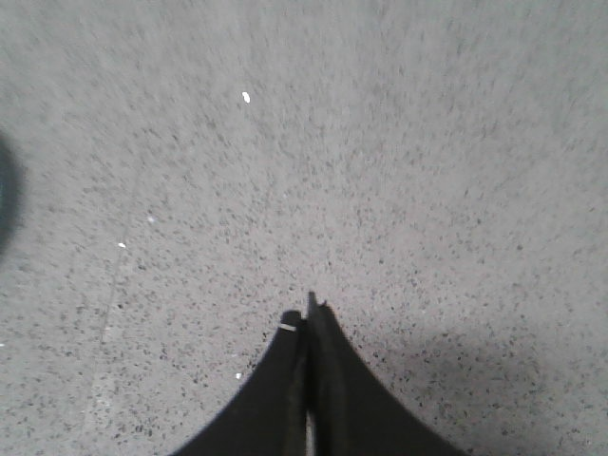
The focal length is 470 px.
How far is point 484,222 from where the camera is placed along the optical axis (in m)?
0.289

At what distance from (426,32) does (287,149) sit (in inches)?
6.09

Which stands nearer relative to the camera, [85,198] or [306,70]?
[85,198]

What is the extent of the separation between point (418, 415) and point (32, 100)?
326mm

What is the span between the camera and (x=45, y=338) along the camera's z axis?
0.255 meters

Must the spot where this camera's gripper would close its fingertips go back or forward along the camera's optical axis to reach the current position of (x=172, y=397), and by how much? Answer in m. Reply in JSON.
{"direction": "forward", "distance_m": 0.125}

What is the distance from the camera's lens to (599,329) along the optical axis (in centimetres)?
25.8

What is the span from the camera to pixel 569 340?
0.836 feet

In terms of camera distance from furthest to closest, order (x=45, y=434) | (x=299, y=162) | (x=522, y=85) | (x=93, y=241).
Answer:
(x=522, y=85) → (x=299, y=162) → (x=93, y=241) → (x=45, y=434)

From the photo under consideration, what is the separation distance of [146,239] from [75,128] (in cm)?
10.5

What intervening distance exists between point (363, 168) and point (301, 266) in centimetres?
8.1

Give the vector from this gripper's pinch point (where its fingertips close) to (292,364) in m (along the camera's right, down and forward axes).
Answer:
(-0.005, -0.005, -0.030)

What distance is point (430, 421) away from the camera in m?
0.236

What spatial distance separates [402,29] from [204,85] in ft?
0.527

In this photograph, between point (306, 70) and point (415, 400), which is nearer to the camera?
point (415, 400)

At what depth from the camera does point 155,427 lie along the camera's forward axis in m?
0.234

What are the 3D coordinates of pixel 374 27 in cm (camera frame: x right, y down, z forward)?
(5.8, -15.0, 37.2)

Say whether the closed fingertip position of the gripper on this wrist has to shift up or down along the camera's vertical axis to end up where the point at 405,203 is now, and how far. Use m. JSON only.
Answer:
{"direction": "up", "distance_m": 0.040}

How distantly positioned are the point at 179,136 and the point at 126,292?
0.113 metres

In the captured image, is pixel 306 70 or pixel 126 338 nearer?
pixel 126 338

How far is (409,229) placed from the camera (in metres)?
0.287

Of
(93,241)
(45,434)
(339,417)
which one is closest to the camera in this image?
(339,417)

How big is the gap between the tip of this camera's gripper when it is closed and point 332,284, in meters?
0.155

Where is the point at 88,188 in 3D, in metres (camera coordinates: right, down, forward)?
(-0.136, -0.018, 0.302)

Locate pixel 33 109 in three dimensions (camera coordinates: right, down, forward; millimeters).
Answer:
(-188, -76, 333)

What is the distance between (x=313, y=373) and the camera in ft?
0.305

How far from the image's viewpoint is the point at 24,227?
28.8cm
